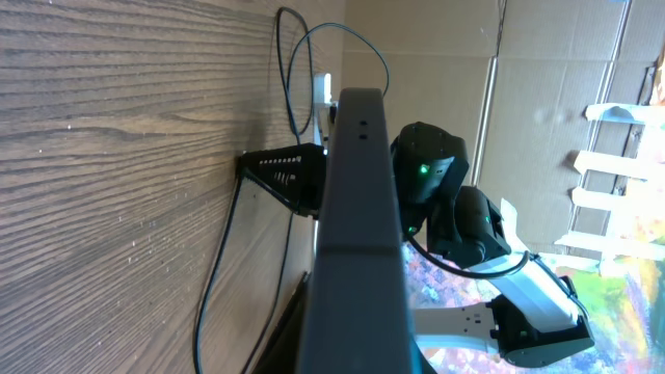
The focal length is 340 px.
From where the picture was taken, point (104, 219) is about 200 mm away.
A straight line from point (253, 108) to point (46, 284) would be 276 mm long.
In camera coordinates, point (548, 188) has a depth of 1015 mm.
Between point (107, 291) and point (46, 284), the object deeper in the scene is point (107, 291).
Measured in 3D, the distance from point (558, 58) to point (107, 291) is 1129 mm.
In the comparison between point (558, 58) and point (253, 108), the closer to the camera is point (253, 108).
